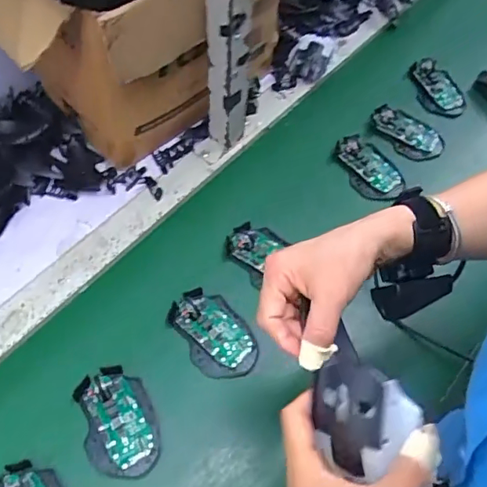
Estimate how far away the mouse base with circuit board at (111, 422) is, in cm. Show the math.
Edges: (105, 367), (132, 479)
Actual size ≈ 12.1 cm
Size in the image = √((132 - 105)² + (479 - 367)²) = 115 px
Focal length ≈ 530 px
Depth = focal length × actual size / size in the image = 530 × 12.1 / 115 = 55.8 cm
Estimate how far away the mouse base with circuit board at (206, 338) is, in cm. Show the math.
Edges: (188, 290), (243, 376)
Actual size ≈ 11.8 cm
Size in the image = √((243 - 188)² + (376 - 290)²) = 102 px
Depth = focal length × actual size / size in the image = 530 × 11.8 / 102 = 61.3 cm
